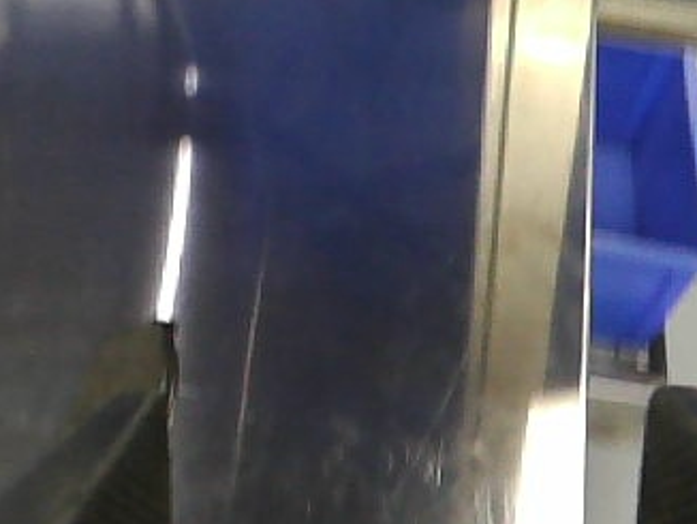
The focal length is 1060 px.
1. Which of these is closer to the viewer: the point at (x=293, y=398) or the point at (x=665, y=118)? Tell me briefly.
The nearer one is the point at (x=293, y=398).
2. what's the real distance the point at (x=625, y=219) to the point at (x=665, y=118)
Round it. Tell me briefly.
They're about 13 cm apart.
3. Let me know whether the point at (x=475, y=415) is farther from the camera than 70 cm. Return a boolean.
False
